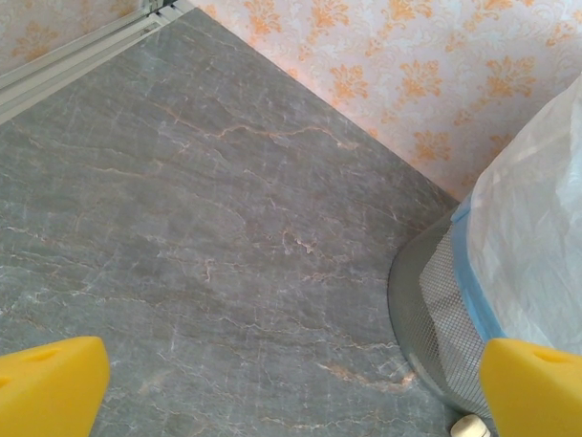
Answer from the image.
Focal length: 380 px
distance from camera to the spot at pixel (244, 95) ... 464 millimetres
closer: the spot at pixel (343, 88) or the spot at pixel (71, 235) ... The spot at pixel (71, 235)
the spot at pixel (42, 132) depth value ... 340 millimetres
distance from the spot at pixel (122, 183) to the spot at pixel (141, 178) ... 18 millimetres
range to the spot at pixel (122, 183) ... 349 millimetres
depth to the spot at pixel (262, 76) ... 493 millimetres
the spot at pixel (141, 178) range from camera ... 358 millimetres
